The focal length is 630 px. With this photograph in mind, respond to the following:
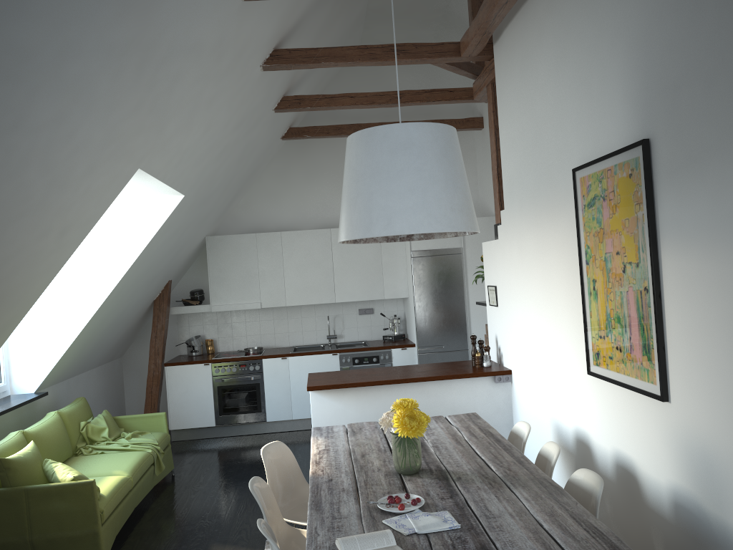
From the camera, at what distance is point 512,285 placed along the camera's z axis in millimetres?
5044

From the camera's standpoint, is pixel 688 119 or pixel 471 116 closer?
pixel 688 119

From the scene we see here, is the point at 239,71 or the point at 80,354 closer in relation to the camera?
the point at 239,71

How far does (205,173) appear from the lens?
5.72 metres

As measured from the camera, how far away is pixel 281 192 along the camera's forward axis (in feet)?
26.7

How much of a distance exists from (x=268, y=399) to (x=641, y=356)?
16.8 feet

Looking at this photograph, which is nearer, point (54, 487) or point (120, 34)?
point (120, 34)

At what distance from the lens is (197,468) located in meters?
6.23

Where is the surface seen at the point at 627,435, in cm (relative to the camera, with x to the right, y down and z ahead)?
(134, 82, 326)

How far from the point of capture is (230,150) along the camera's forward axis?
236 inches

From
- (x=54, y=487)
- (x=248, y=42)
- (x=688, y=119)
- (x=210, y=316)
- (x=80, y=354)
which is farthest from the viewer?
(x=210, y=316)

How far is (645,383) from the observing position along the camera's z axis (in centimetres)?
300

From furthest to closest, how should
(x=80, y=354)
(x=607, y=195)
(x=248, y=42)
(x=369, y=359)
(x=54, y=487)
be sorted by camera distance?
1. (x=369, y=359)
2. (x=80, y=354)
3. (x=248, y=42)
4. (x=54, y=487)
5. (x=607, y=195)

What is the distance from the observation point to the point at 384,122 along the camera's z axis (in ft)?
25.6

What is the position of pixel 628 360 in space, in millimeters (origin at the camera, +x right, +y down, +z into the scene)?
(1298, 423, 3140)

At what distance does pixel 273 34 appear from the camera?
4.82 m

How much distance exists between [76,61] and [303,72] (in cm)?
400

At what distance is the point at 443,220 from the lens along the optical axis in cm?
282

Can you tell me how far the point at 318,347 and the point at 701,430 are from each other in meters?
5.86

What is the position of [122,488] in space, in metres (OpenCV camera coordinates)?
(-1.72, 1.51, 4.48)

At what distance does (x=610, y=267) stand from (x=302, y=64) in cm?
302

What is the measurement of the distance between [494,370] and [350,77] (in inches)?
183

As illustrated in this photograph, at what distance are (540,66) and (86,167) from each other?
284 cm
